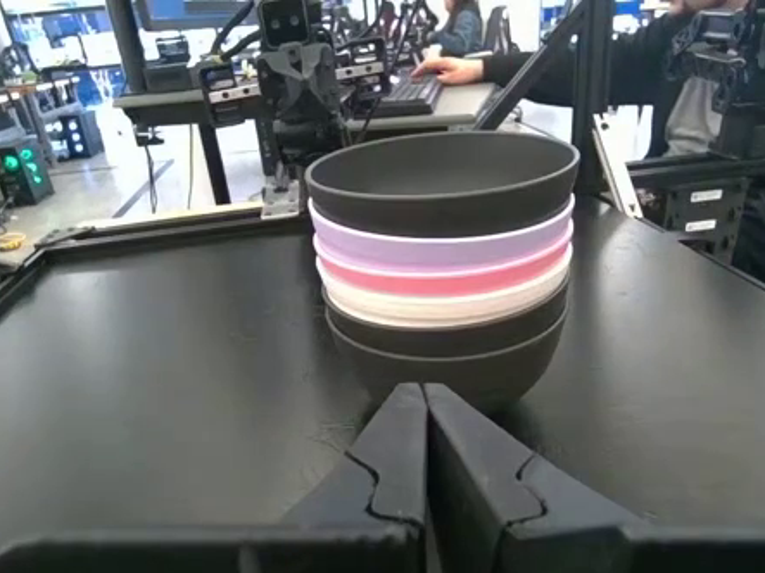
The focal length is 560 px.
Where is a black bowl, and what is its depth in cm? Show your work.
Location: (468, 204)
Edge pixels: (308, 184), (572, 184)
Span in the image = 572 − 308 = 264 px
Actual span ≈ 13.2 cm
Depth = focal length × actual span ÷ span in the image = 560 × 13.2 ÷ 264 = 28.0 cm
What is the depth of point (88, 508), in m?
0.331
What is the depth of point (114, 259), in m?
0.715
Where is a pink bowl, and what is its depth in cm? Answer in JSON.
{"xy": [430, 283], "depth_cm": 27.6}
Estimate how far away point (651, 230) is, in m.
0.624
